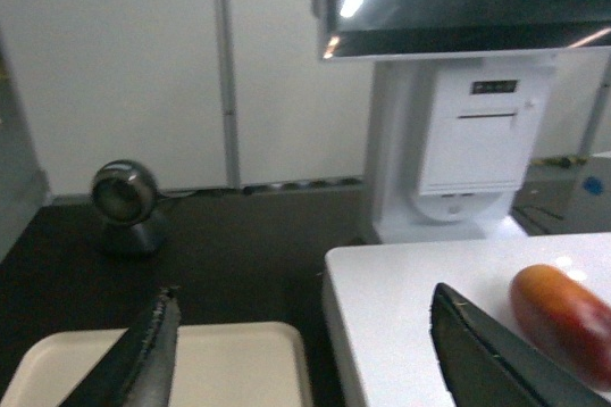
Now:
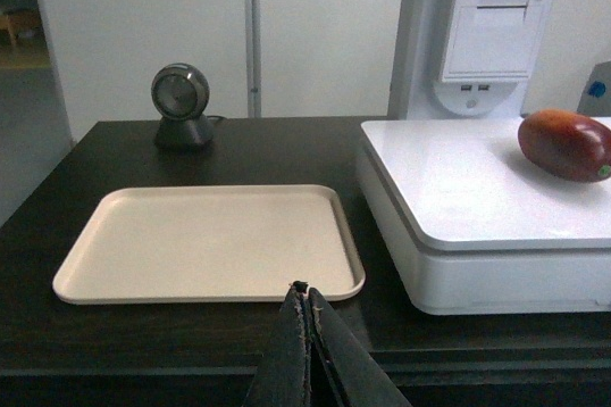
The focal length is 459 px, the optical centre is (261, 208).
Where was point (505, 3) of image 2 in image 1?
[491, 113]
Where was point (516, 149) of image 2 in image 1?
[504, 301]
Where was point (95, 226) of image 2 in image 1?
[15, 398]
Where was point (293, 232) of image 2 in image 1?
[248, 402]
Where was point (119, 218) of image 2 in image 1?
[46, 379]
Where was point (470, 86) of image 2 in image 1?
[452, 194]
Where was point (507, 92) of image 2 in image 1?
[494, 197]
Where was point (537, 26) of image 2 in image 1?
[527, 135]
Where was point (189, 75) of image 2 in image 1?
[131, 177]
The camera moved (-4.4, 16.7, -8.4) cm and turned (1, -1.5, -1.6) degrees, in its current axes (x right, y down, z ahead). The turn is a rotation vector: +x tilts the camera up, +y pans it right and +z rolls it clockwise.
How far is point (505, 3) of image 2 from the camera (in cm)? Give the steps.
Same point in image 1: (491, 113)
Lens distortion: small
Corrected for the turn = (491, 113) rotated by (-1, 1.5, 1.6) degrees = (508, 127)
Shift in y = 127 - 3 = 124 px
Pixels from centre = 127 - 208 = -81 px
Depth = (focal length * move down - pixels from centre * move ahead) / shift = (459 * 16.7 - (-81) * (-8.4)) / 124 = (7665.3 - 680.4) / 124 = 6984.9 / 124 = 56.3 cm
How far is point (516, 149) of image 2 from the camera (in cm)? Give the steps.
Same point in image 1: (504, 301)
Lens distortion: small
Corrected for the turn = (504, 301) rotated by (-1, 1.5, 1.6) degrees = (518, 318)
Shift in y = 318 - 149 = 169 px
Pixels from centre = 318 - 208 = 110 px
Depth = (focal length * move down - pixels from centre * move ahead) / shift = (459 * 16.7 - 110 * (-8.4)) / 169 = (7665.3 - (-924)) / 169 = 8589.3 / 169 = 50.8 cm
